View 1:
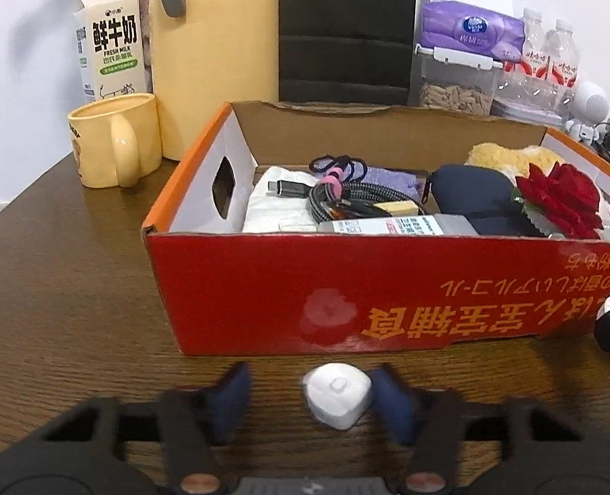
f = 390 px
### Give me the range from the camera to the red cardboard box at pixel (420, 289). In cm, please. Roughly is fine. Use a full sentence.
The distance between the lens and the red cardboard box at pixel (420, 289) is 15 cm.

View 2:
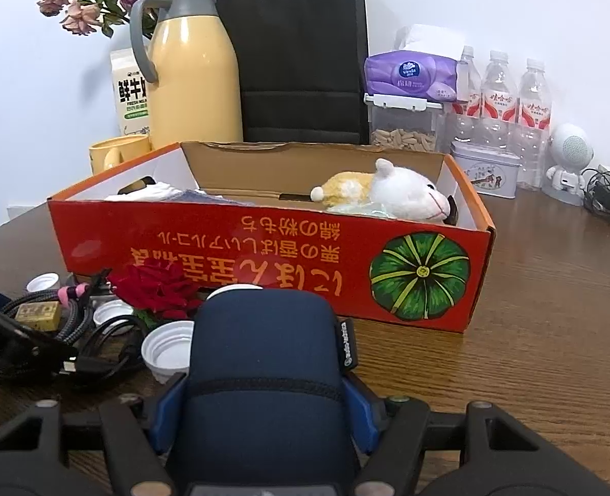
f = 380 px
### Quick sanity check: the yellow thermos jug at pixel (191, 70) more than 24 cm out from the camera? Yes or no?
yes

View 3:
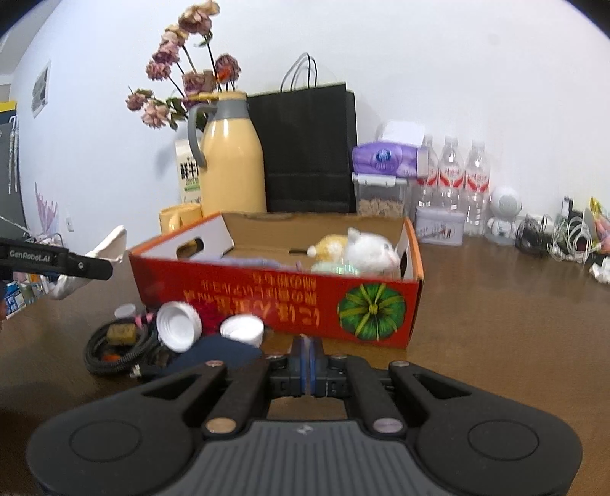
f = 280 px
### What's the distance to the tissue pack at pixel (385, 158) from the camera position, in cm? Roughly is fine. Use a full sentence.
The tissue pack at pixel (385, 158) is at a depth of 50 cm.

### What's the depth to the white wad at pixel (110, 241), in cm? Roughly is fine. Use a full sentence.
The camera depth at the white wad at pixel (110, 241) is 22 cm.

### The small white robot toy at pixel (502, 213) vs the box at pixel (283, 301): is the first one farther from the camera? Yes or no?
yes

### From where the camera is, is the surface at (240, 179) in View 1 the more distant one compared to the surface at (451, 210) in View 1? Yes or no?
yes

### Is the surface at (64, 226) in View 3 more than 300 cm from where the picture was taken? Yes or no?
no

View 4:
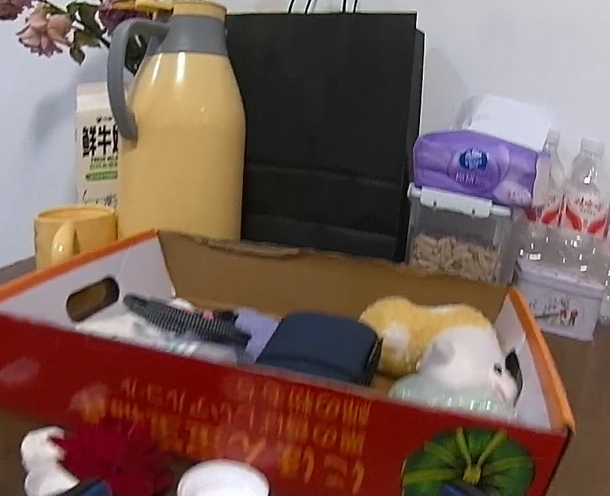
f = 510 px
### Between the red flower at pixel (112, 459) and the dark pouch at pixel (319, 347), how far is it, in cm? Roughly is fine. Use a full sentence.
The Euclidean distance from the dark pouch at pixel (319, 347) to the red flower at pixel (112, 459) measures 15 cm.

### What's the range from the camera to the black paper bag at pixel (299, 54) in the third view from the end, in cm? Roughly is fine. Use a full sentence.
The estimated depth of the black paper bag at pixel (299, 54) in the third view from the end from the camera is 54 cm.

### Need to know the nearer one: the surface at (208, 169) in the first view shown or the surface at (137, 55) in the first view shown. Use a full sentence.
In the comparison between the surface at (208, 169) in the first view shown and the surface at (137, 55) in the first view shown, the closer to the camera is the surface at (208, 169) in the first view shown.

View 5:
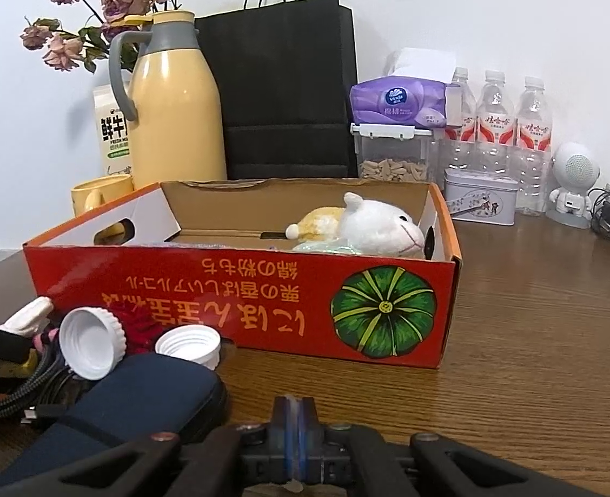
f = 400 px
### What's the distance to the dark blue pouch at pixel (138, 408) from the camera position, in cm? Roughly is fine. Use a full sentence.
The dark blue pouch at pixel (138, 408) has a depth from the camera of 16 cm.

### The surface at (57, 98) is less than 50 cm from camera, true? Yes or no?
no

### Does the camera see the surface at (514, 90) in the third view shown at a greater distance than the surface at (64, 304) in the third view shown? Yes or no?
yes

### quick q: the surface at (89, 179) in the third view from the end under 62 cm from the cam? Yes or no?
no

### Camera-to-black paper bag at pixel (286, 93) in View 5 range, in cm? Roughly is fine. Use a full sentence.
The distance from the camera to the black paper bag at pixel (286, 93) in View 5 is 58 cm.

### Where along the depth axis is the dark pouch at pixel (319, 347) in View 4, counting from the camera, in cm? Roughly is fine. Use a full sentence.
The distance between the lens and the dark pouch at pixel (319, 347) in View 4 is 30 cm.

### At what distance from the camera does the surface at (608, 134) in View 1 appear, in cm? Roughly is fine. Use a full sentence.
The camera is separated from the surface at (608, 134) in View 1 by 53 cm.

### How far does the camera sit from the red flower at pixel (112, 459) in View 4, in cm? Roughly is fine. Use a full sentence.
The red flower at pixel (112, 459) in View 4 has a depth from the camera of 19 cm.

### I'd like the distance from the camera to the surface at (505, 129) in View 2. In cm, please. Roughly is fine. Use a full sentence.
Relative to the camera, the surface at (505, 129) in View 2 sits at a depth of 54 cm.

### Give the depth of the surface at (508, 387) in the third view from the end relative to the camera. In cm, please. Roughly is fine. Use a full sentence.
Relative to the camera, the surface at (508, 387) in the third view from the end sits at a depth of 18 cm.

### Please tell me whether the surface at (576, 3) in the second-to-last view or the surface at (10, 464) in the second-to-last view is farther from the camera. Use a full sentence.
From the camera's viewpoint, the farther of the surface at (576, 3) in the second-to-last view and the surface at (10, 464) in the second-to-last view is the surface at (576, 3) in the second-to-last view.

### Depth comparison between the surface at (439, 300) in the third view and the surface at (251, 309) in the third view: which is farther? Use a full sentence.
Of the surface at (439, 300) in the third view and the surface at (251, 309) in the third view, the camera is farther from the surface at (439, 300) in the third view.

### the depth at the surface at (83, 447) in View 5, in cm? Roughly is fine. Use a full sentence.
The surface at (83, 447) in View 5 sits 14 cm from the camera.

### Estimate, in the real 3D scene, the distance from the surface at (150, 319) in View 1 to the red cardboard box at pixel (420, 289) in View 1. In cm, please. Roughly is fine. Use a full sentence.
The 3D distance between the surface at (150, 319) in View 1 and the red cardboard box at pixel (420, 289) in View 1 comes to 14 cm.

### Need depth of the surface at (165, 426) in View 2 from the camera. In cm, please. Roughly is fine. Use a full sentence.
The estimated depth of the surface at (165, 426) in View 2 from the camera is 9 cm.

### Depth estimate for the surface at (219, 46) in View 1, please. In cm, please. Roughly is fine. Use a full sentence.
The surface at (219, 46) in View 1 appears at a camera distance of 32 cm.

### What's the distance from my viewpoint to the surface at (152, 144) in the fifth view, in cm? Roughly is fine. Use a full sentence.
Seen from the camera, the surface at (152, 144) in the fifth view lies at a depth of 50 cm.

